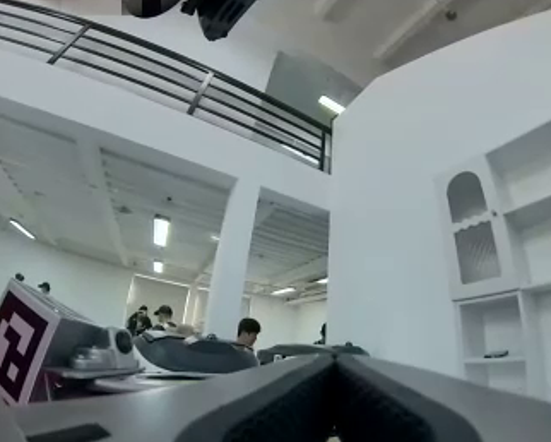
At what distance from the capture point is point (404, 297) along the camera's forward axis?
138.5 cm

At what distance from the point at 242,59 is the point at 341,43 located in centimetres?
180.2

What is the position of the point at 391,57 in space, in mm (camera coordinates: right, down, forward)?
(1899, -2934, 3788)

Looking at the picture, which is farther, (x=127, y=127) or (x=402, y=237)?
(x=127, y=127)

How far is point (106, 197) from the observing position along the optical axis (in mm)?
3127

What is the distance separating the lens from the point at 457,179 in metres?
0.99

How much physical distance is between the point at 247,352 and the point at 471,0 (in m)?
5.16

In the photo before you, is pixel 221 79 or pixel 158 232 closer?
pixel 221 79

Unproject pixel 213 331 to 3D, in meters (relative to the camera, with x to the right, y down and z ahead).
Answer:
(-0.444, 0.741, 1.717)

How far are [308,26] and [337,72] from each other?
100.2cm

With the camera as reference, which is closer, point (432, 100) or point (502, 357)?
point (502, 357)

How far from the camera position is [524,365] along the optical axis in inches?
26.01

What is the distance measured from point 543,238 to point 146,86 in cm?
326.8

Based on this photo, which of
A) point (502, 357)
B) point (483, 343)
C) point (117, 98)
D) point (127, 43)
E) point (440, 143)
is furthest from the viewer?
point (127, 43)

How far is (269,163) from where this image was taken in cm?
228.3

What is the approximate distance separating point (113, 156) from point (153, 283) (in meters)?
4.59

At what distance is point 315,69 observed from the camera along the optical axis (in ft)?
11.40

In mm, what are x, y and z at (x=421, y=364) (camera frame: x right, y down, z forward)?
(757, 794, 1141)

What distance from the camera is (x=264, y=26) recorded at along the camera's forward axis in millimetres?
3341

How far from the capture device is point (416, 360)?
117.9cm

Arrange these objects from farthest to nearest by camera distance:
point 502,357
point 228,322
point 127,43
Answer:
point 127,43 → point 228,322 → point 502,357

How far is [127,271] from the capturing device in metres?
5.92

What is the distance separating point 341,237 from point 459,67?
1637 mm
